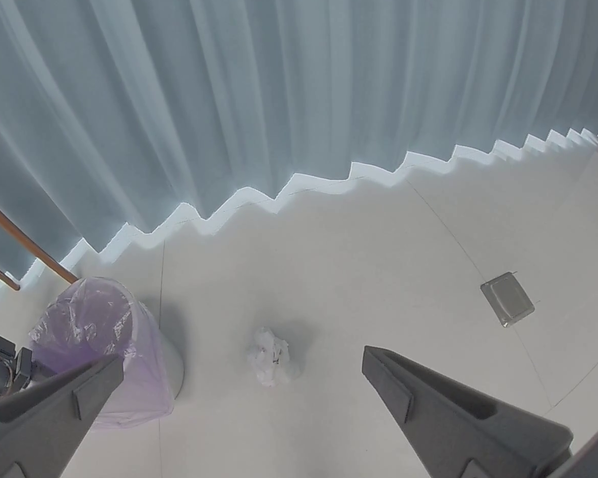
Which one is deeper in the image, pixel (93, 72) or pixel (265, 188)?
pixel (265, 188)
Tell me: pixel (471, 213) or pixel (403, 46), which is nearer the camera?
pixel (403, 46)
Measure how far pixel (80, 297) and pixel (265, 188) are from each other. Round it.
approx. 0.58m
